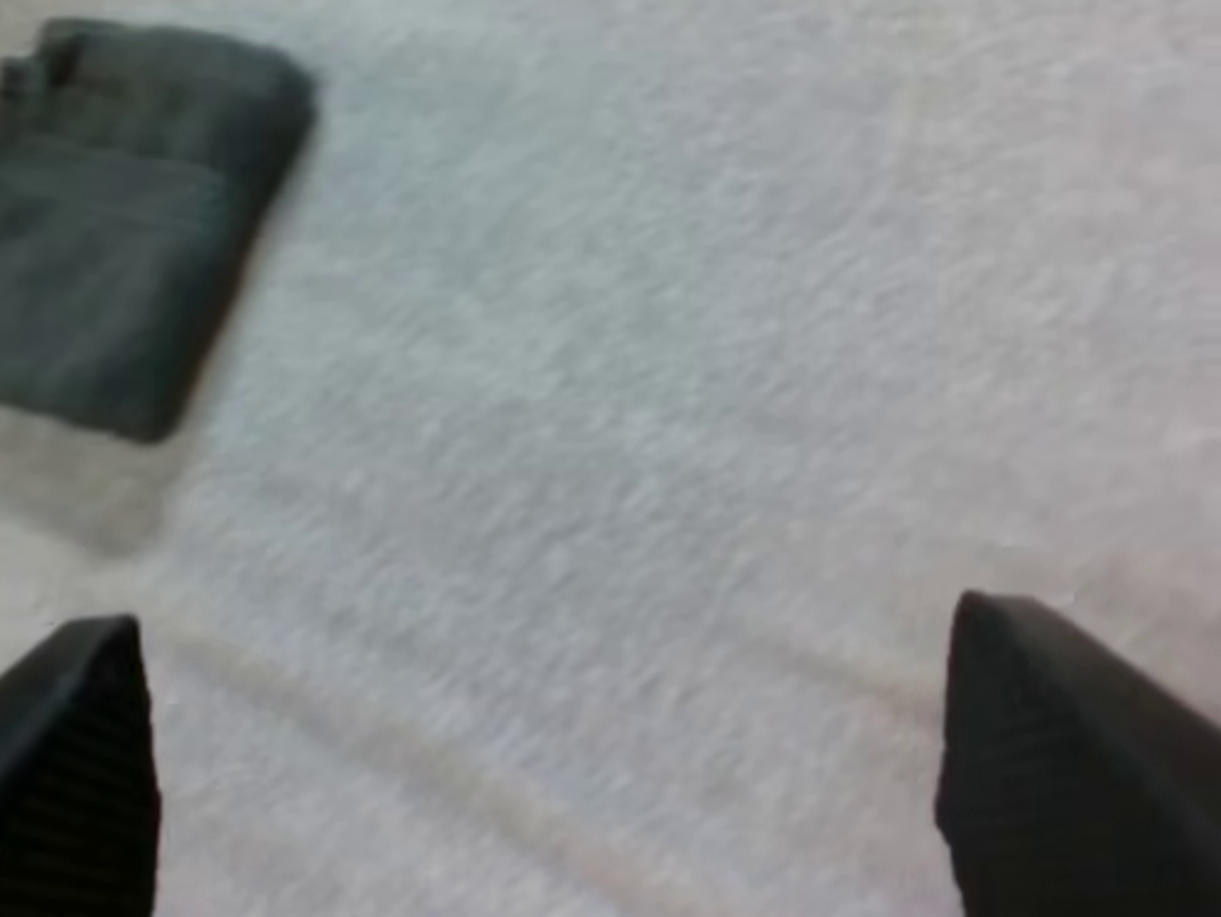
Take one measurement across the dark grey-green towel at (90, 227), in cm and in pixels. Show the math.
Actual span ≈ 14.2 cm
Opposite edges: (12, 406), (179, 29)
Span in pixels = √((179 - 12)² + (406 - 29)²) = 412 px
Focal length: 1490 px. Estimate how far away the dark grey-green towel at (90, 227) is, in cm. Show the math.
Depth = focal length × actual span / span in pixels = 1490 × 14.2 / 412 = 51.4 cm
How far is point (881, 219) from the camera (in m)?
0.40
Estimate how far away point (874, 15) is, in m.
0.41
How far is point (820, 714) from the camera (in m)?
0.36
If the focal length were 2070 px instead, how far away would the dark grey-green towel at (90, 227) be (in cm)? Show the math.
Depth = focal length × actual span / span in pixels = 2070 × 14.2 / 412 = 71.3 cm
